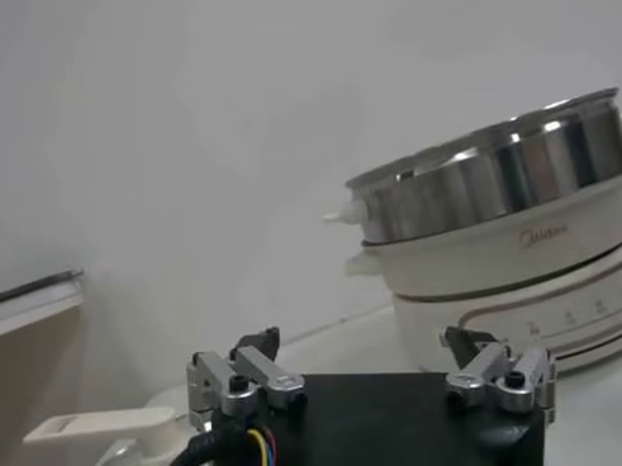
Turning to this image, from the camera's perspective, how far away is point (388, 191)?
39.8 centimetres

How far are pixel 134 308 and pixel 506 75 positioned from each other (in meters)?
0.815

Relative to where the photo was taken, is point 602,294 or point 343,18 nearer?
point 602,294

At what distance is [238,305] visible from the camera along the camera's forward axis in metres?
0.778

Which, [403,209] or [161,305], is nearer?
[403,209]

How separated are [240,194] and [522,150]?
0.531 m

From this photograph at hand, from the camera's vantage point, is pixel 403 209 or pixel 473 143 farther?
pixel 403 209

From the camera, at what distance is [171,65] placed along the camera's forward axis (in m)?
0.748

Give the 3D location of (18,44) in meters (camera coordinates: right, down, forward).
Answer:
(-0.489, -0.315, 0.735)

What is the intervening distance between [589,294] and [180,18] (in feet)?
2.453

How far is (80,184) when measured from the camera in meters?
0.753

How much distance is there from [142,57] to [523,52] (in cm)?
69.9

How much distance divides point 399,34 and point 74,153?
0.616 m

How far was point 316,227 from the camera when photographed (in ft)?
2.544

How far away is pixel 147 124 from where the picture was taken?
752 mm

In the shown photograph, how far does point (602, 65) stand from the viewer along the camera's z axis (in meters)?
0.781

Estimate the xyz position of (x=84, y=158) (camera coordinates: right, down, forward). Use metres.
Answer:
(-0.392, -0.128, 0.751)

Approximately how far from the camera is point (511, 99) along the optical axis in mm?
778

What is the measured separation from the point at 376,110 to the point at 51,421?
662mm

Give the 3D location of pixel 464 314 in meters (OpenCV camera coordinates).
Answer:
(0.138, 0.073, 0.365)

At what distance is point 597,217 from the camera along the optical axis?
0.330 meters
